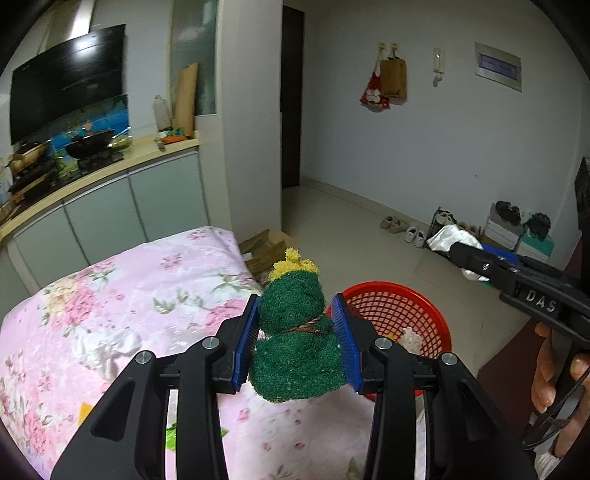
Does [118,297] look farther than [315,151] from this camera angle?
No

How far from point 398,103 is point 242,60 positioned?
1326 millimetres

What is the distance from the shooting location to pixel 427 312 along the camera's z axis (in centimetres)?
32.5

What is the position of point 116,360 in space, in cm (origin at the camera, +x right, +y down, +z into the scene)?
(-23.7, 15.4, 20.3)

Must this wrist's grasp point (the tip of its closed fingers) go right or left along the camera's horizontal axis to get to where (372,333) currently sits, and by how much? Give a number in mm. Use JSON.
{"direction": "right", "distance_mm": 32}

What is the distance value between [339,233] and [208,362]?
1693 mm

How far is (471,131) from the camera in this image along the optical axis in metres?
1.109

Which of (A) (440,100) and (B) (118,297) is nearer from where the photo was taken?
(B) (118,297)

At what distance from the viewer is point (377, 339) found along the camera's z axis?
3.01 inches

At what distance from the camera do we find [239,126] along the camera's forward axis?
2.763 feet

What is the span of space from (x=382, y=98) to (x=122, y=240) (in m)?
2.008

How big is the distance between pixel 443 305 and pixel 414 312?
1045 mm

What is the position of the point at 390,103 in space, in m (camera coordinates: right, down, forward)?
(0.776, -1.147, 1.457)

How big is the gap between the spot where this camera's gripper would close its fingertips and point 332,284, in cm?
118.3

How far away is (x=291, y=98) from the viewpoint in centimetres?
191.2

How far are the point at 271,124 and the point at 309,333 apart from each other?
3.429 ft

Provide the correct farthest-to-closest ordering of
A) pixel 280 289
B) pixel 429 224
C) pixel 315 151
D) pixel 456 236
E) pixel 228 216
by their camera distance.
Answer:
pixel 315 151, pixel 429 224, pixel 228 216, pixel 456 236, pixel 280 289

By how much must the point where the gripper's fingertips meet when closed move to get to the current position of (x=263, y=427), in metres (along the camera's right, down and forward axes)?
(-0.031, 0.146, 0.041)

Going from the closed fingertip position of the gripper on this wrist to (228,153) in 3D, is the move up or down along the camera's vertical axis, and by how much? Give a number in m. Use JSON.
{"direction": "up", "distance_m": 0.418}

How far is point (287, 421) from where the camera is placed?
6.99 inches

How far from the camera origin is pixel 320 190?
2384mm

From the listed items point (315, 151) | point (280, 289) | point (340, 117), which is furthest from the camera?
point (315, 151)

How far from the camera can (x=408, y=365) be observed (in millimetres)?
61

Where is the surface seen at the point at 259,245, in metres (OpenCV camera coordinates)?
(-0.181, 0.002, 1.188)

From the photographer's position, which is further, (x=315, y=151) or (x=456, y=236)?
(x=315, y=151)

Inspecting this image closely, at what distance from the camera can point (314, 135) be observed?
212.7 cm

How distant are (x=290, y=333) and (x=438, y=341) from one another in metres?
0.322
